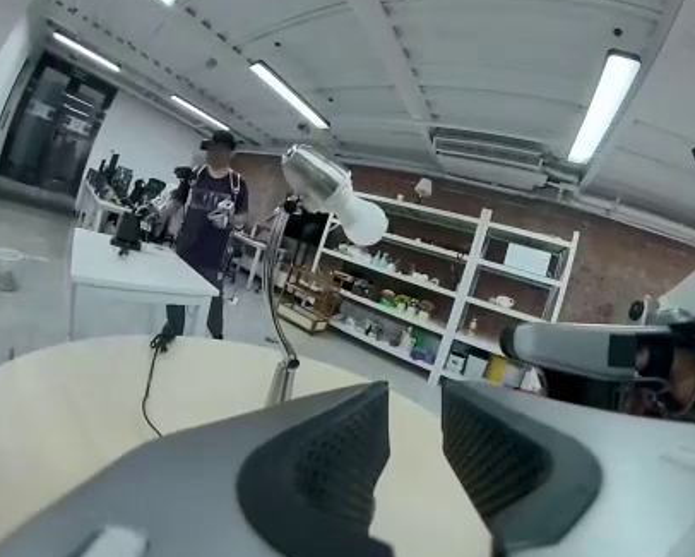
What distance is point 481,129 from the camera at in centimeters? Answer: The depth of point 481,129 is 215 centimeters.
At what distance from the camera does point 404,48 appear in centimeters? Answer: Point 404,48 has a depth from the camera of 172 centimeters.
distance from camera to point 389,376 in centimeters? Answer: In camera coordinates, point 389,376 has a depth of 263 centimeters.
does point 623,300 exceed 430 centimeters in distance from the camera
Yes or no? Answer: No.
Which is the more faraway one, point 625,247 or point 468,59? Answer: Of the pair point 625,247 and point 468,59, the one farther out is point 625,247.
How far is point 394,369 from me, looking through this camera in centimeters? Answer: The camera sees point 394,369 at a depth of 286 centimeters.
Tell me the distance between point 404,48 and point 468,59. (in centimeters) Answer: Straight-line distance, point 404,48 to point 468,59: 57 centimeters.
